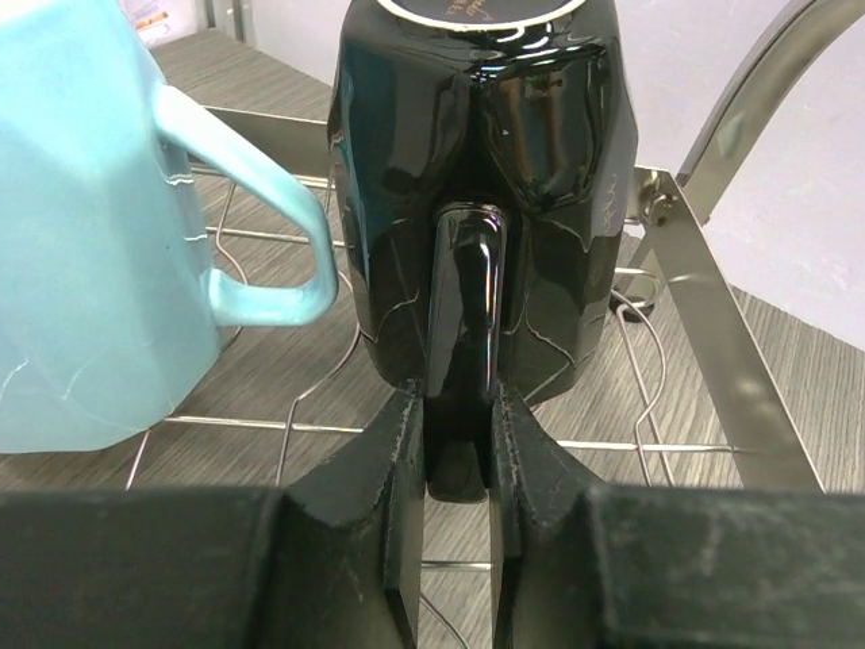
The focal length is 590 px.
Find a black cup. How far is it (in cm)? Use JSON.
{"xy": [483, 122], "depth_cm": 11.3}
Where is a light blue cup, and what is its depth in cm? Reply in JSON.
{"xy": [65, 300], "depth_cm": 12.2}
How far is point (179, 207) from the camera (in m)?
0.137
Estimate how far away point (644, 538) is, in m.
0.032
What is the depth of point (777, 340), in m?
0.314
